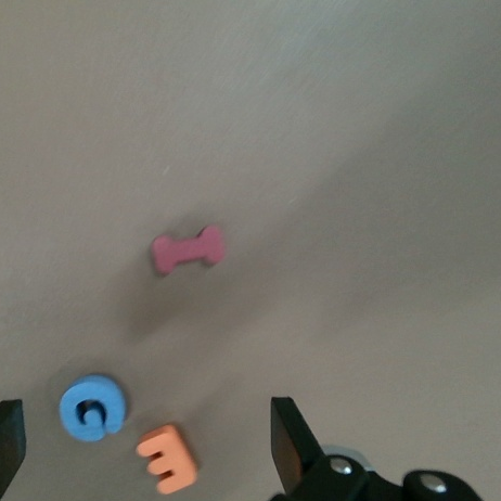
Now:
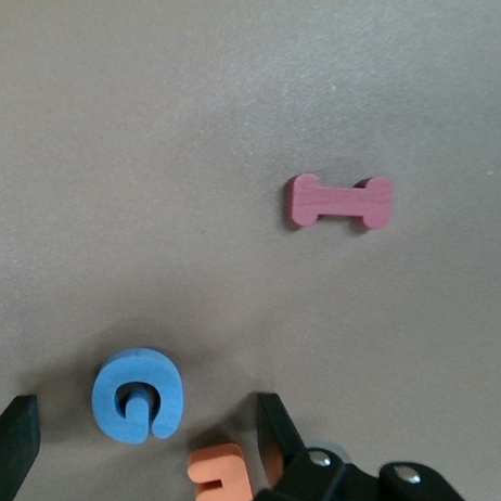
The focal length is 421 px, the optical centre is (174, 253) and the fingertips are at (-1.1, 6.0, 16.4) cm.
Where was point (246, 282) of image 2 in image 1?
[144, 317]
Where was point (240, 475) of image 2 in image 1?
[175, 445]
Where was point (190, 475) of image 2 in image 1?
[139, 451]
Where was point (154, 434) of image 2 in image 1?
[108, 431]
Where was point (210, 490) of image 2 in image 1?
[157, 459]
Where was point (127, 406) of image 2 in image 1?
[85, 417]
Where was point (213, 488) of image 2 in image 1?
[158, 457]
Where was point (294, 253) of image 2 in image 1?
[170, 289]
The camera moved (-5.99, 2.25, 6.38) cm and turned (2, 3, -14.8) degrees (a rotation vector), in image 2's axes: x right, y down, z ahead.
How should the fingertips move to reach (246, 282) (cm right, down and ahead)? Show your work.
In image 1: (144, 317)
Lens distortion: small
Without the rotation = (144, 317) rotated by (-2, -3, 14.8) degrees = (104, 320)
Shift in x = 104 - 246 = -142 px
Pixels from centre = 104 - 174 = -70 px
Depth = (focal length * move right - pixels from centre * move ahead) / shift = (421 * (-5.99) - (-70) * 6.38) / (-142) = (-2521.79 - (-446.6)) / (-142) = -2075.19 / (-142) = 14.6 cm
Right of the camera = (x - centre x) * depth / focal length = (246 - 174) * 14.6 / 421 = 2.5 cm
Down from the camera = (y - centre y) * depth / focal length = (282 - 253) * 14.6 / 421 = 1.0 cm
Offset = (right, down, depth) - fingertips = (2.5, 1.0, 14.6) - (-1.1, 6.0, 16.4) = (3.6, -5.0, -1.8) cm
Would the fingertips close on that exact spot? no
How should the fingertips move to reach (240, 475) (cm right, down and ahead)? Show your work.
In image 1: (175, 445)
Lens distortion: small
Without the rotation = (175, 445) rotated by (-2, -3, 14.8) degrees = (101, 455)
Shift in x = 101 - 240 = -139 px
Pixels from centre = 101 - 174 = -73 px
Depth = (focal length * move right - pixels from centre * move ahead) / shift = (421 * (-5.99) - (-73) * 6.38) / (-139) = (-2521.79 - (-465.74)) / (-139) = -2056.05 / (-139) = 14.8 cm
Right of the camera = (x - centre x) * depth / focal length = (240 - 174) * 14.8 / 421 = 2.3 cm
Down from the camera = (y - centre y) * depth / focal length = (475 - 253) * 14.8 / 421 = 7.8 cm
Offset = (right, down, depth) - fingertips = (2.3, 7.8, 14.8) - (-1.1, 6.0, 16.4) = (3.4, 1.8, -1.6) cm
Would the fingertips close on that exact spot? maybe
